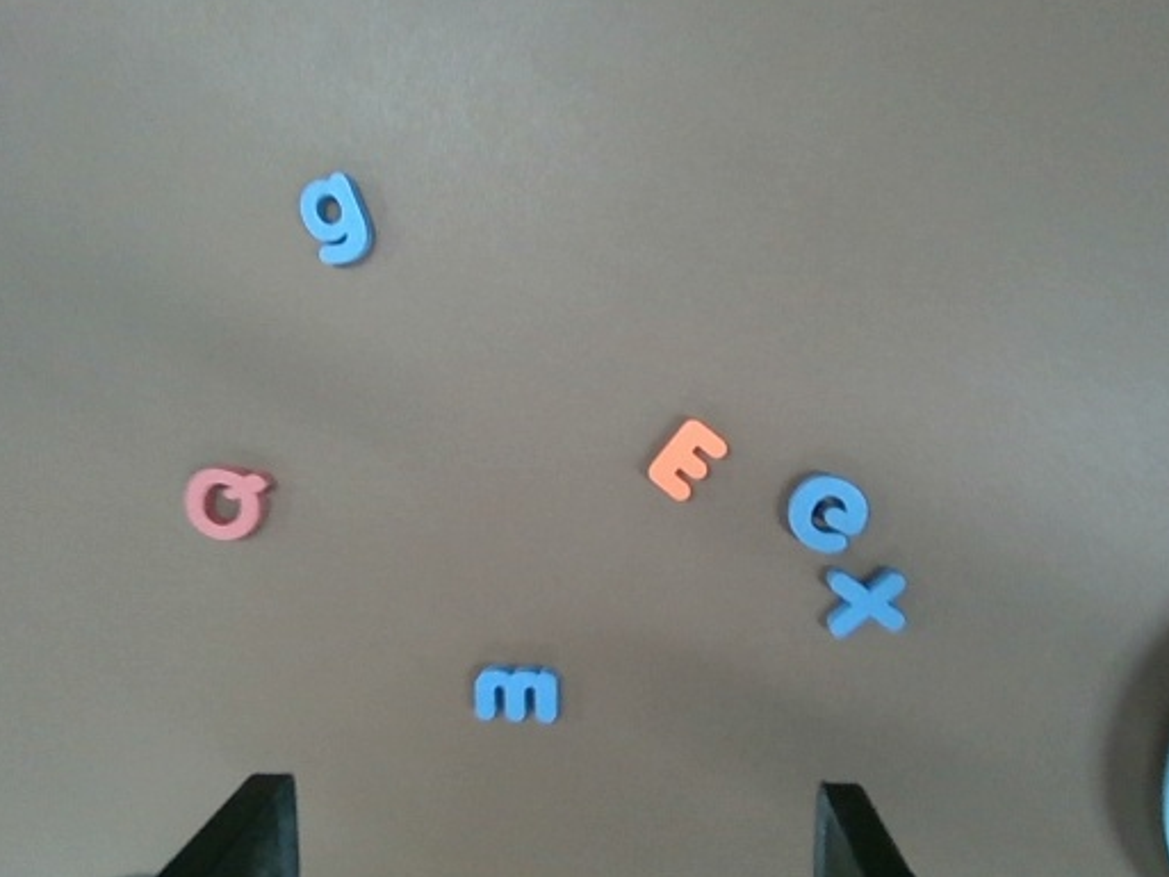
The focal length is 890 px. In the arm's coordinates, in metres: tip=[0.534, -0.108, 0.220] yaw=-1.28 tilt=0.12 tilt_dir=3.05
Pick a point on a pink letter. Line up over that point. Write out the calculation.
Pink letter: pixel (226, 500)
Where the gripper would land: (612, 531)
Gap right in the image ~ -0.172 m
Gap up in the image ~ 0.016 m
Image right, in the arm's axes = (cos(yaw), sin(yaw)) = (cos(-1.28), sin(-1.28)) = (0.287, -0.958)
Image up, in the arm's axes = (-sin(yaw), cos(yaw)) = (0.958, 0.287)
Move = gap right * image right + gap up * image up = -0.172 * (0.287, -0.958) + 0.016 * (0.958, 0.287) = (-0.034, 0.169) m
Target = tip + move = (0.534, -0.108) + (-0.034, 0.169) = (0.500, 0.061) m
Distance to move = sqrt((-0.034)**2 + 0.169**2) = 0.172 m
Lined up before moving (within 0.02 m)? 0.172 >= 0.02, so no
